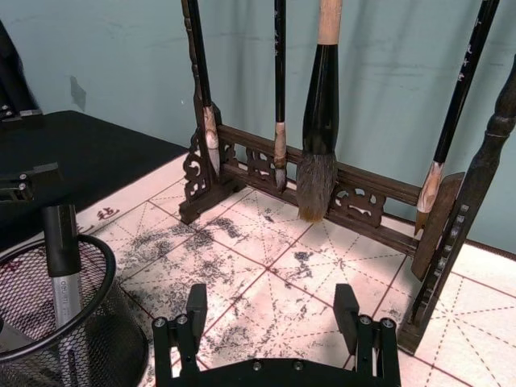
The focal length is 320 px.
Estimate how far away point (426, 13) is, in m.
0.259
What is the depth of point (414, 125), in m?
0.307
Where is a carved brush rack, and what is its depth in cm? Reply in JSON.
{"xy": [363, 189], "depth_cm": 24.4}
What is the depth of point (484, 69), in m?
0.255
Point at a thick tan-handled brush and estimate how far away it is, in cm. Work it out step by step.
Pixel: (316, 176)
Endpoints: (305, 110), (338, 111)
Size in pixels = √((338 - 305)² + (111 - 110)²) = 33 px
Real size ≈ 2.2 cm
Depth = focal length × real size / size in pixels = 320 × 2.2 / 33 = 21.3 cm
